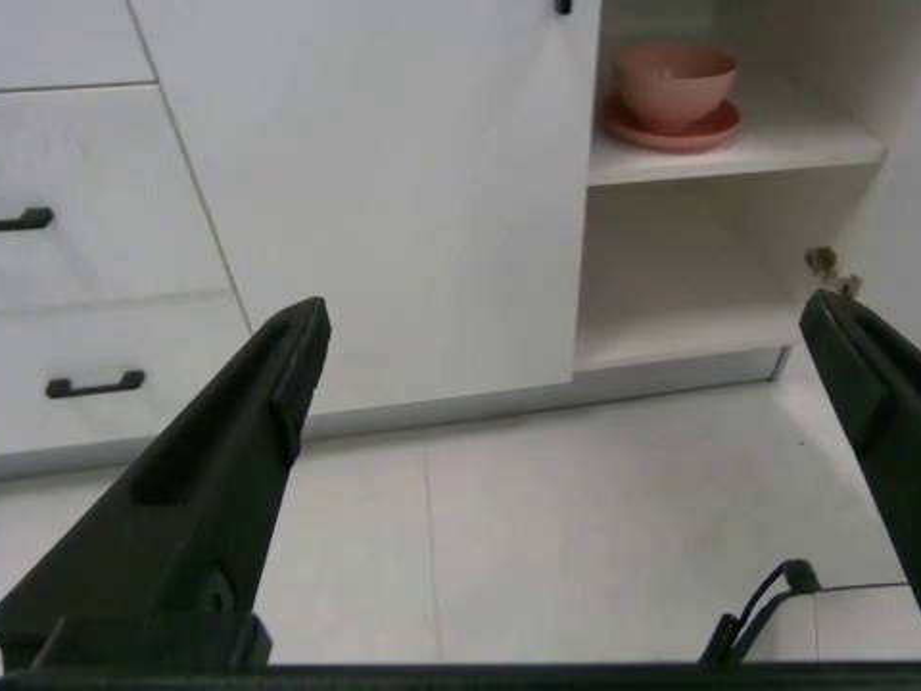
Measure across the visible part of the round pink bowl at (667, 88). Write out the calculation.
True size ≈ 12.7 cm
Endpoints: (618, 88), (730, 88)
Size in pixels = 730 − 618 = 112 px
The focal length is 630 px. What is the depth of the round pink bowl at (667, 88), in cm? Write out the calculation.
Distance from the camera = focal length × true size ÷ size in pixels = 630 × 12.7 ÷ 112 = 71.4 cm
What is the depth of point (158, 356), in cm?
72.3
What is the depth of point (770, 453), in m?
0.913
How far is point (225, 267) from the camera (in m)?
0.665
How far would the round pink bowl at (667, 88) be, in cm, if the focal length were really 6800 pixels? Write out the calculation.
Distance from the camera = focal length × true size ÷ size in pixels = 6800 × 12.7 ÷ 112 = 771.1 cm
